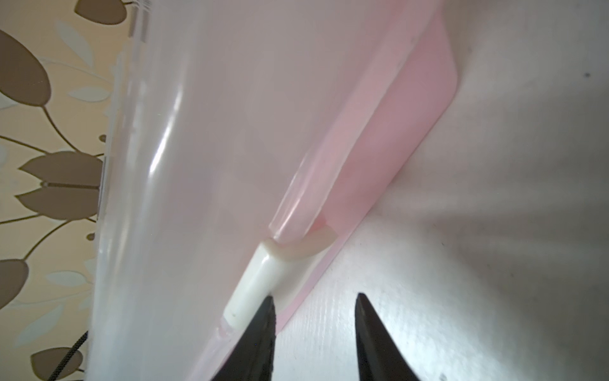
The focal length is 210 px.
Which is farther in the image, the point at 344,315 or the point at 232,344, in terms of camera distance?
the point at 344,315

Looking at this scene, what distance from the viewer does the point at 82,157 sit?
512 mm

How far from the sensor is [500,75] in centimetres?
10.0

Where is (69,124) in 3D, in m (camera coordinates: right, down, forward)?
(-0.544, -0.135, 0.490)

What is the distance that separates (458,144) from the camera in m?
0.110

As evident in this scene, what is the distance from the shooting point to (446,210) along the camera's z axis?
0.112m

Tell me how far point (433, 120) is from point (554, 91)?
0.044 metres

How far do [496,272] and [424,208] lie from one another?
0.040 metres

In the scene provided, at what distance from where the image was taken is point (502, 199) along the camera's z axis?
0.097m

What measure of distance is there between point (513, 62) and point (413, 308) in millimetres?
123

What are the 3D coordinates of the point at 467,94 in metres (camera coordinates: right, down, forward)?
(0.082, -0.044, 0.108)

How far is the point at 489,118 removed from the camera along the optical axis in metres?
0.102

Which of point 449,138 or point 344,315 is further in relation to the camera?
point 344,315

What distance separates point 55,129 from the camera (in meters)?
0.477

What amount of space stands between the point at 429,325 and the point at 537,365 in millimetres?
39

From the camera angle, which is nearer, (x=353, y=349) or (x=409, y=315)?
(x=409, y=315)

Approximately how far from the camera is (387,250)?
132mm

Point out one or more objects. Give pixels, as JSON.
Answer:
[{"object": "white latch", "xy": [254, 280]}]
